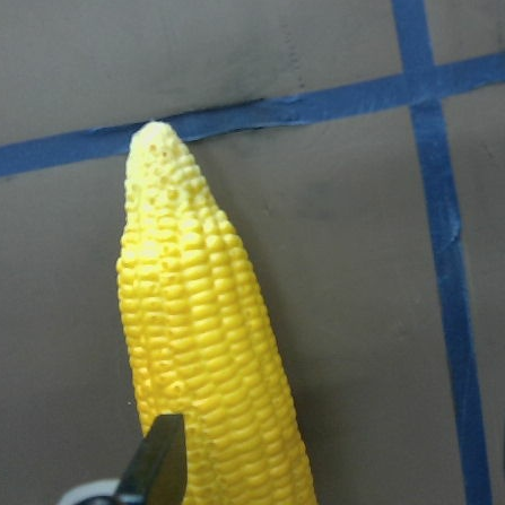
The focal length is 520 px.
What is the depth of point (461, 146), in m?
0.171
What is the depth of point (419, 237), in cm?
17.8
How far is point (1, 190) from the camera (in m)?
0.183
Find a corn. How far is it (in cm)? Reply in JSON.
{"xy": [205, 360], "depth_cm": 15.0}
